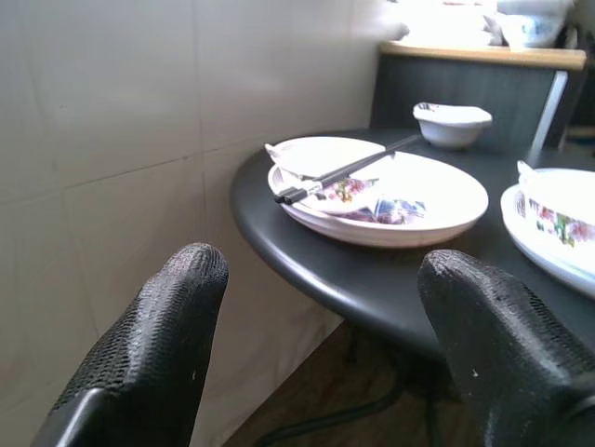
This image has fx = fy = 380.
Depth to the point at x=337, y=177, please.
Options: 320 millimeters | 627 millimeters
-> 320 millimeters
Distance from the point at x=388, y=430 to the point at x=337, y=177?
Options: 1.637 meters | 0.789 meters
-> 0.789 meters
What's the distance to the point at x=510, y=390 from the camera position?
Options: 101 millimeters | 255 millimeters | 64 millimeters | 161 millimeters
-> 64 millimeters
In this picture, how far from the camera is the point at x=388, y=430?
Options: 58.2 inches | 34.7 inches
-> 34.7 inches
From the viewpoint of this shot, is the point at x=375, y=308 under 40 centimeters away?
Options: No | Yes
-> Yes
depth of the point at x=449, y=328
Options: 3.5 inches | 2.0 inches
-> 3.5 inches
